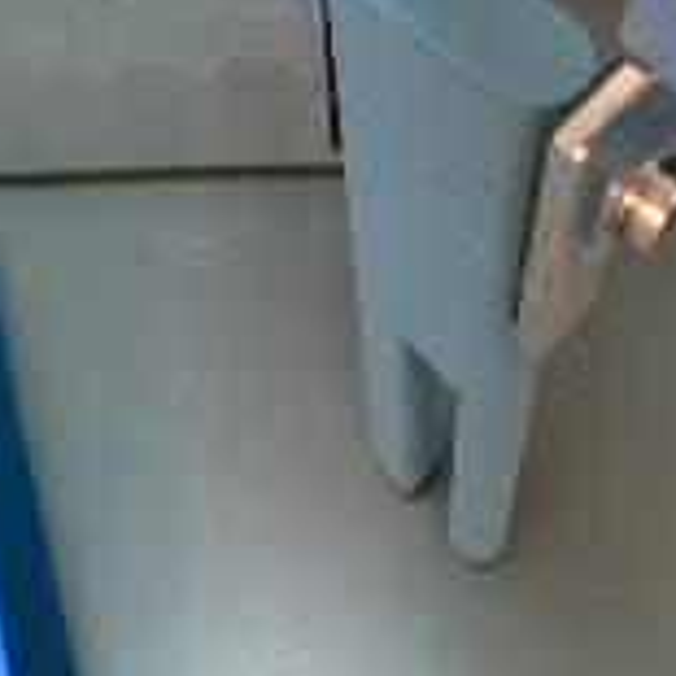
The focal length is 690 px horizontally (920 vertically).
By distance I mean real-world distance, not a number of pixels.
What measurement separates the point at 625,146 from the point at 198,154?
0.251 meters

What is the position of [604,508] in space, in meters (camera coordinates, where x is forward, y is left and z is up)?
(0.232, -0.094, -0.045)

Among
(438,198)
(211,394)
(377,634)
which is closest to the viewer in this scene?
(438,198)

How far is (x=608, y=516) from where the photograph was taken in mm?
231

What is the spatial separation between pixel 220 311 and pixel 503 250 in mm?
178

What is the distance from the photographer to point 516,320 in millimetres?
146

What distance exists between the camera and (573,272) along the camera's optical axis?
0.126 meters

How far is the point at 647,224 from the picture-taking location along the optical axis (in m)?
0.100

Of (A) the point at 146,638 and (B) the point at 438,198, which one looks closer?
(B) the point at 438,198

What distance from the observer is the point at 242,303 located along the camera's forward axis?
0.964 ft

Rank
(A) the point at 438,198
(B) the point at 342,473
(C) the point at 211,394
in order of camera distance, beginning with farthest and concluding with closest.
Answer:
(C) the point at 211,394 → (B) the point at 342,473 → (A) the point at 438,198

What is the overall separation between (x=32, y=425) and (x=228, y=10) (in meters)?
0.155

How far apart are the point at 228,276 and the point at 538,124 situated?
20.7 centimetres

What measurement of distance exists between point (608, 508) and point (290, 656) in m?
0.115

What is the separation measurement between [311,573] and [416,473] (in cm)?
4.4

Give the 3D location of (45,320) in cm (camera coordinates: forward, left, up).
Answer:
(30.3, 12.4, 0.6)

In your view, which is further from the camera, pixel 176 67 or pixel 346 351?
pixel 176 67

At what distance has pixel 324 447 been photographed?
25.8 cm

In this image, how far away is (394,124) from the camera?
13.9cm

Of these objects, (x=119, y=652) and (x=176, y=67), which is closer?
(x=119, y=652)

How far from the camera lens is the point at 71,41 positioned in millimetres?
321

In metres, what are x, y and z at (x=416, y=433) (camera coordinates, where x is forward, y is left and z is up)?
(0.219, -0.026, -0.023)

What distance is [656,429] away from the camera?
0.243m
